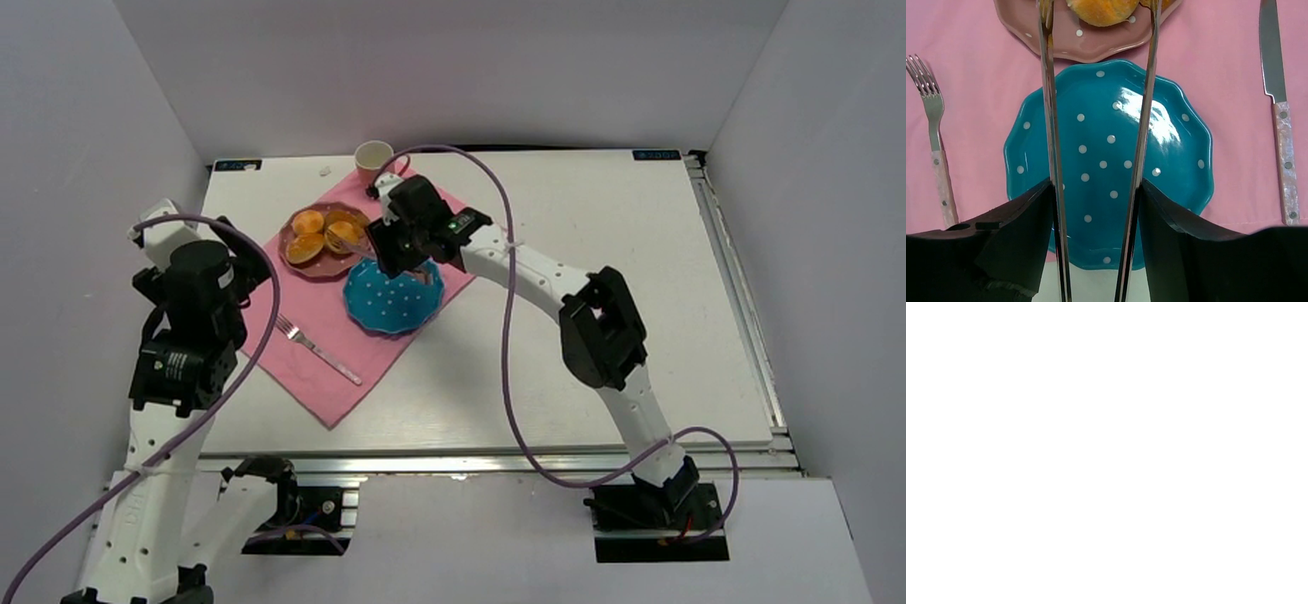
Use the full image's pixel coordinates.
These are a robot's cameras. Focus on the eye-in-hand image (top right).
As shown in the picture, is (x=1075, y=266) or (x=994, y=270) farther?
(x=1075, y=266)

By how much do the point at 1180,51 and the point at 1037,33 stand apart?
0.139m

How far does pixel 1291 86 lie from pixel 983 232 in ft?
0.872

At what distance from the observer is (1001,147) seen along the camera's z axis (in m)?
0.259

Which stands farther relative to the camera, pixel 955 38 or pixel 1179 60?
pixel 955 38

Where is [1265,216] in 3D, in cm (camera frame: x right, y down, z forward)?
(15.1, 5.9, 23.2)

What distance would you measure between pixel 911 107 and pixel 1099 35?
22.1 centimetres

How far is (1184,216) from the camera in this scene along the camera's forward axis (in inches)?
3.43

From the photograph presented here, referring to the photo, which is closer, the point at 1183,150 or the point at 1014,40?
the point at 1183,150

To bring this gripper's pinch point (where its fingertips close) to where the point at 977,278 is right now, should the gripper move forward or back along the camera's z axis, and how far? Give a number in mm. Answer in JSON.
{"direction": "back", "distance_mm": 87}

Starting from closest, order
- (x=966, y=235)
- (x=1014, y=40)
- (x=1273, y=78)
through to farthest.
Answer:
(x=966, y=235) < (x=1273, y=78) < (x=1014, y=40)

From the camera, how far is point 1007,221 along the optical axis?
0.080 m

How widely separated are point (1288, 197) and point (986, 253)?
256 mm

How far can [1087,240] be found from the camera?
0.248 m

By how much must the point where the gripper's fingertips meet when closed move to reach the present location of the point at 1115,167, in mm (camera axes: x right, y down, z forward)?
(14, -4, 91)

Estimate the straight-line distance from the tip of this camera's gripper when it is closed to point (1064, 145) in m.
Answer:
0.106

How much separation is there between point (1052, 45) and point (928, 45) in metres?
0.143

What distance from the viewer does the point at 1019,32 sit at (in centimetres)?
23.1

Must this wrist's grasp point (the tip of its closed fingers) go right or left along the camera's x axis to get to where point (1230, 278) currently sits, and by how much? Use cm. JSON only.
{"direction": "right", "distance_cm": 2.9}

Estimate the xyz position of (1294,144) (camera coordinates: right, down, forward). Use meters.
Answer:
(0.172, -0.010, 0.223)

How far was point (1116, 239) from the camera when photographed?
0.244m

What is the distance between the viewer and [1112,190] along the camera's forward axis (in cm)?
24.3

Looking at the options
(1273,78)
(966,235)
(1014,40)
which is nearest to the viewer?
(966,235)

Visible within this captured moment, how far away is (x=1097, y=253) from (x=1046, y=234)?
0.133 m

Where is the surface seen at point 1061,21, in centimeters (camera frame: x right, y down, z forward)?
(-4.4, -12.9, 23.7)

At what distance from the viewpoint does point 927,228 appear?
0.910 feet

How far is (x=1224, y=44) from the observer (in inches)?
8.86
